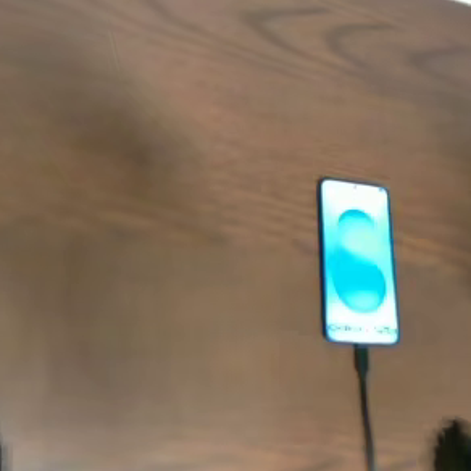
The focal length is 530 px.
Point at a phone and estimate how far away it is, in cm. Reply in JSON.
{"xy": [355, 220], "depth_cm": 50.7}
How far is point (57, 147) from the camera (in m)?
0.45
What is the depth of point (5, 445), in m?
0.38
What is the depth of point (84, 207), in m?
0.44
